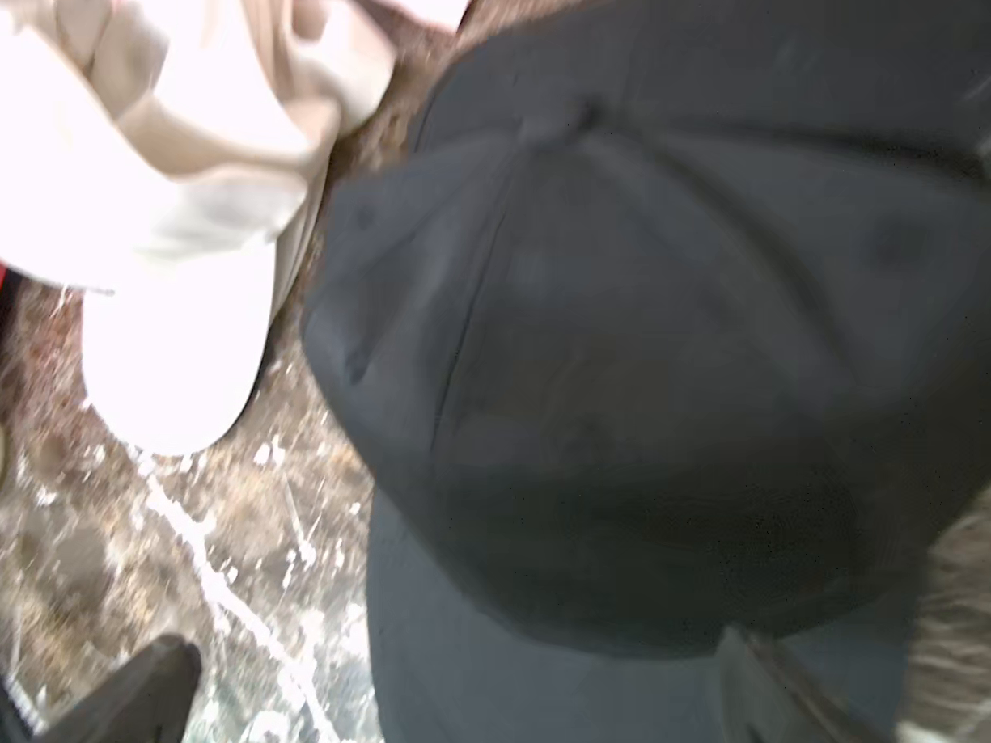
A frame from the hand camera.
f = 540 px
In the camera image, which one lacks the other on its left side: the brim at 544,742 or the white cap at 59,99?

the white cap

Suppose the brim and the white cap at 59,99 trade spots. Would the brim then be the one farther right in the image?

no

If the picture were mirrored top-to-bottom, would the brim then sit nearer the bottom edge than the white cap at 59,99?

no

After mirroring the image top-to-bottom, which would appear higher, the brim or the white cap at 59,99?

the brim

